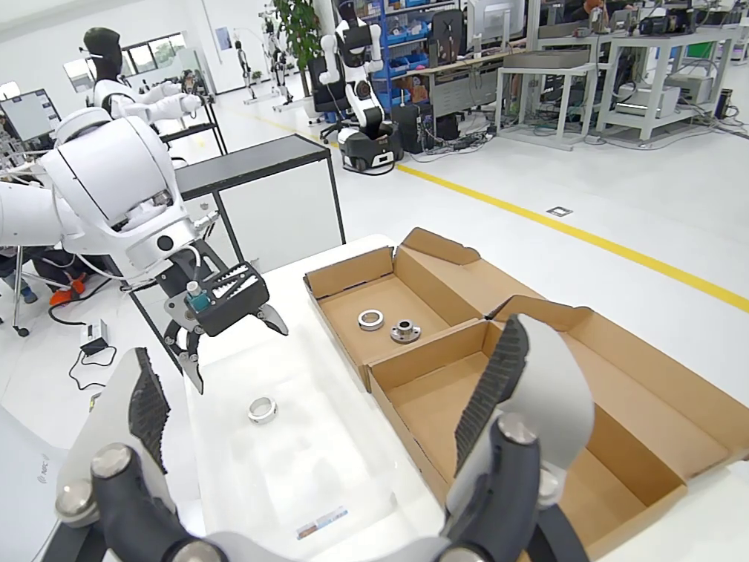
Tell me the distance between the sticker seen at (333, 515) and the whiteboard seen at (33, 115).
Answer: 18 ft.
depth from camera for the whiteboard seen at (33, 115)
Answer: 13 ft.
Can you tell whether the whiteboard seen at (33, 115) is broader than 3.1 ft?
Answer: No.
